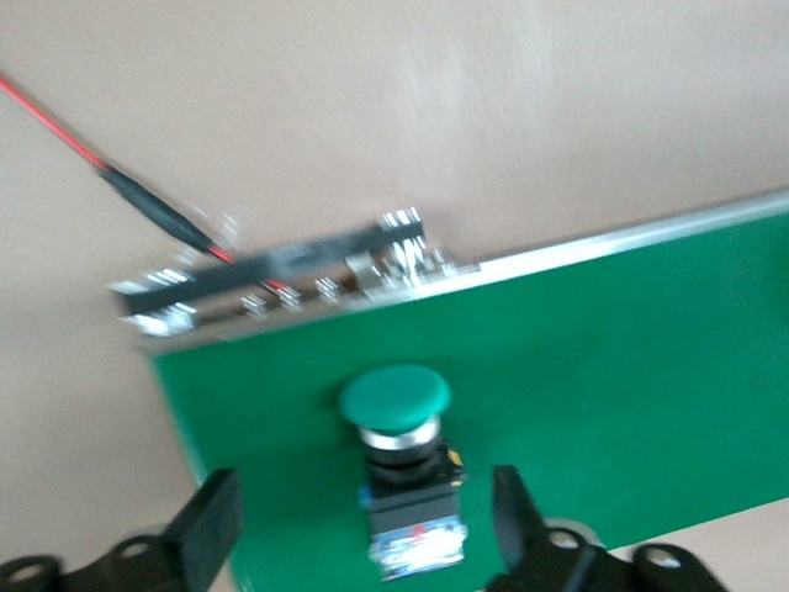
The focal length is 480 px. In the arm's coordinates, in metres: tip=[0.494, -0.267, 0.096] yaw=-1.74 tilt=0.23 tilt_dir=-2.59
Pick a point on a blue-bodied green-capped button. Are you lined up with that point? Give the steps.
Blue-bodied green-capped button: at (390, 400)
Going straight down, the gripper lands at: (362, 443)
Error right in the picture ~ 0.011 m
Error up in the picture ~ 0.018 m
Picture right, in the arm's axes = (cos(yaw), sin(yaw)) = (cos(-1.74), sin(-1.74)) = (-0.168, -0.986)
Picture up, in the arm's axes = (-sin(yaw), cos(yaw)) = (0.986, -0.168)
Move = error right * picture right + error up * picture up = 0.011 * (-0.168, -0.986) + 0.018 * (0.986, -0.168) = (0.016, -0.014) m
Target = tip + move = (0.494, -0.267) + (0.016, -0.014) = (0.510, -0.281) m
Length of the move = sqrt(0.016**2 + (-0.014)**2) = 0.021 m
Lined up (within 0.02 m)? 0.021 >= 0.02, so no
